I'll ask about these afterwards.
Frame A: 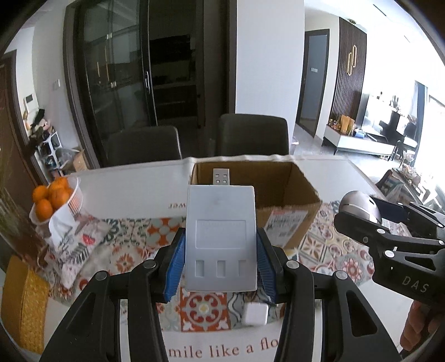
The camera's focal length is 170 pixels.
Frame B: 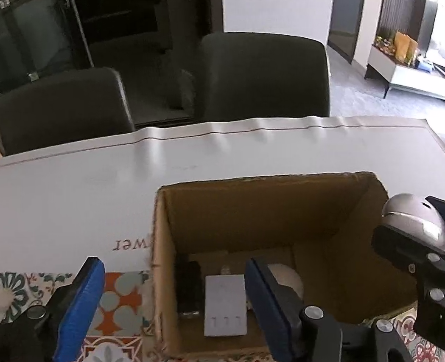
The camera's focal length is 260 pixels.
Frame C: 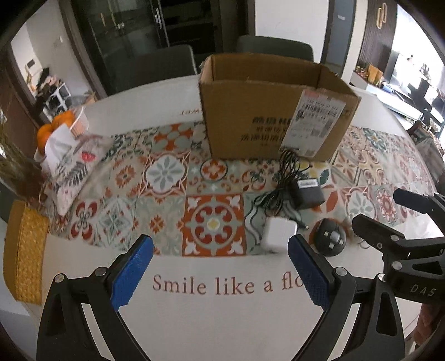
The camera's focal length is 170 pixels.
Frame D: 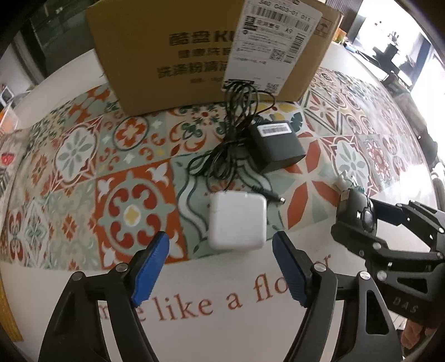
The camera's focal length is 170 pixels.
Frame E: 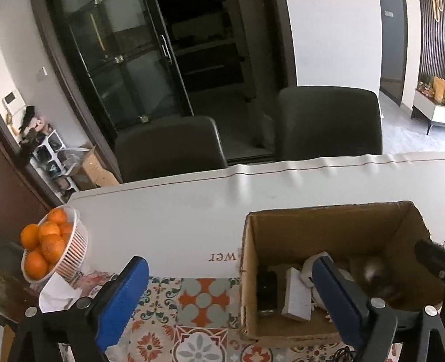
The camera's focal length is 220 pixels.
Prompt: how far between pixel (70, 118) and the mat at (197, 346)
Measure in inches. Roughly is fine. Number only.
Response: 70

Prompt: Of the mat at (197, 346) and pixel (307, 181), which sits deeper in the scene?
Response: pixel (307, 181)

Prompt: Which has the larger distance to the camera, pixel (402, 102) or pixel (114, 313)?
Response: pixel (402, 102)

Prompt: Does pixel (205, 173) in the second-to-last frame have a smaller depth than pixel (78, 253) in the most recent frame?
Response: Yes.

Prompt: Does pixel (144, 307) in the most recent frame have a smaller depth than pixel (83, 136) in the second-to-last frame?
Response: No.

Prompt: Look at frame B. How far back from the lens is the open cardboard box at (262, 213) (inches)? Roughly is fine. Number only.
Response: 11

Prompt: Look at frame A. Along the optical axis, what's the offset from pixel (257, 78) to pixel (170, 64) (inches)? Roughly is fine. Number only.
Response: 50

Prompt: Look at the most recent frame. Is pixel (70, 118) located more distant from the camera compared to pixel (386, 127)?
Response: No.

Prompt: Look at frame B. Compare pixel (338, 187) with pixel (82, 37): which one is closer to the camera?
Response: pixel (338, 187)

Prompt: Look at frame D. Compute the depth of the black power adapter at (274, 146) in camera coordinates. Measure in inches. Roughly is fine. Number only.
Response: 6

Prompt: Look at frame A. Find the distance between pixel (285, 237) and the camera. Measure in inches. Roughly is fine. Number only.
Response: 13

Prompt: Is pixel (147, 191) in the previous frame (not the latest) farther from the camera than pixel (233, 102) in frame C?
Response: No.

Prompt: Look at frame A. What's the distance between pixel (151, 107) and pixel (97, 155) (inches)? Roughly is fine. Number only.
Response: 34

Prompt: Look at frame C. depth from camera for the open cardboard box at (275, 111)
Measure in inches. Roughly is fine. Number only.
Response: 8

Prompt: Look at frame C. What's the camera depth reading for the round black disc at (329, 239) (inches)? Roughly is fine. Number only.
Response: 8

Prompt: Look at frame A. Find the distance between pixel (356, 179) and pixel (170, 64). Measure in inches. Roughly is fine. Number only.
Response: 129

